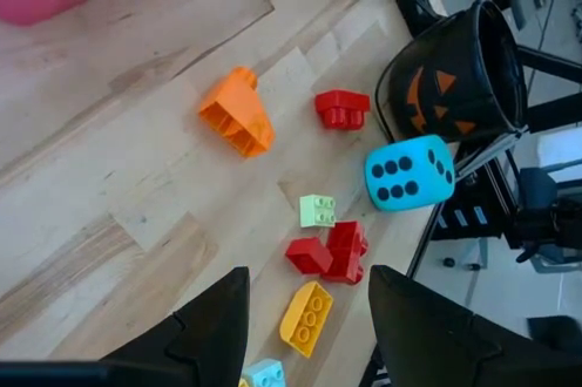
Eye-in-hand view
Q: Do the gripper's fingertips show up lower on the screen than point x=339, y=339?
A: no
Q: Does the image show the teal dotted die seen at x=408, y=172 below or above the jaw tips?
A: above
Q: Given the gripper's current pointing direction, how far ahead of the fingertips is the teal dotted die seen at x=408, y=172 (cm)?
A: 32.8 centimeters
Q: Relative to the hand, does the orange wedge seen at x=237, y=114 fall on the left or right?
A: left
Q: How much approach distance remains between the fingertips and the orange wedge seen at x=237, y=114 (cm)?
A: 22.7 centimeters
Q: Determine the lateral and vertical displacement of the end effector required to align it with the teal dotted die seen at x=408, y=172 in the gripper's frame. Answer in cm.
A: 13.7 centimeters to the right, then 4.8 centimeters down
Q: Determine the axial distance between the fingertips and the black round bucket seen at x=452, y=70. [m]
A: 0.390 meters
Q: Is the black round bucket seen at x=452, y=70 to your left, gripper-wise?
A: no
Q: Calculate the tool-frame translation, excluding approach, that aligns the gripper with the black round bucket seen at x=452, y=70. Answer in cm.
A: 19.7 centimeters to the right, then 6.3 centimeters up
